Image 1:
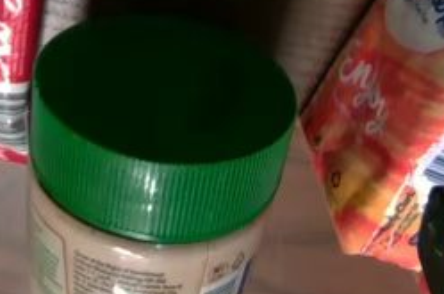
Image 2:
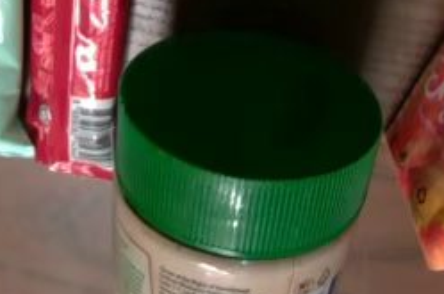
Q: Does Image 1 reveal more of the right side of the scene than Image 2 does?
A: Yes
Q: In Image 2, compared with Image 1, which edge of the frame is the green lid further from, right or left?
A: Left
